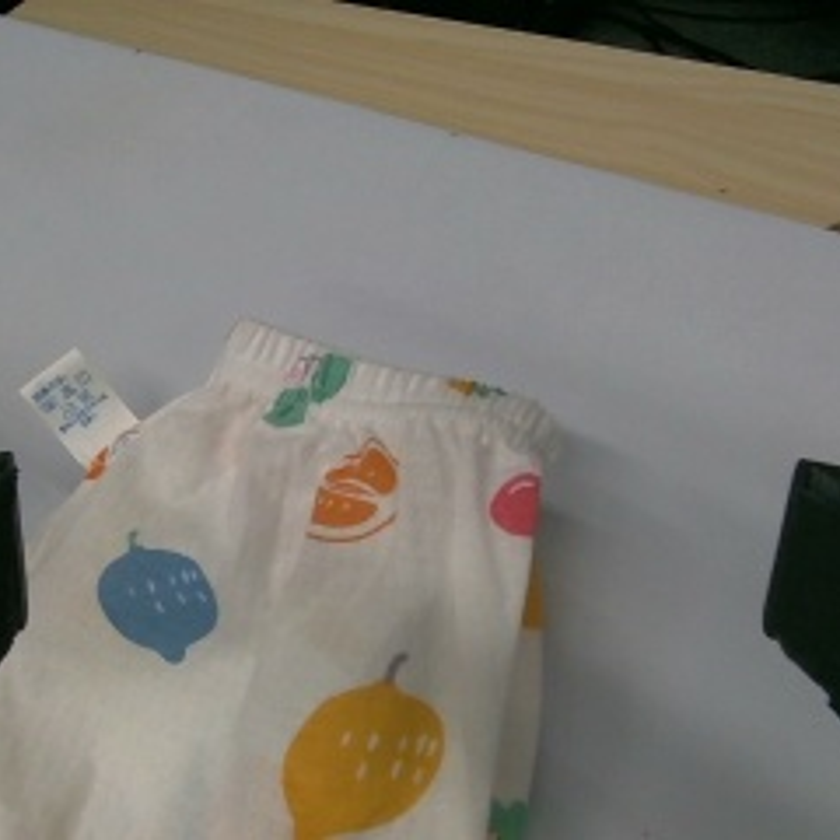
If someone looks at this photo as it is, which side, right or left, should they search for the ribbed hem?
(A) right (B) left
(B) left
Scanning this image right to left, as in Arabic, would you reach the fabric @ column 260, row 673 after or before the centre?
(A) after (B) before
(A) after
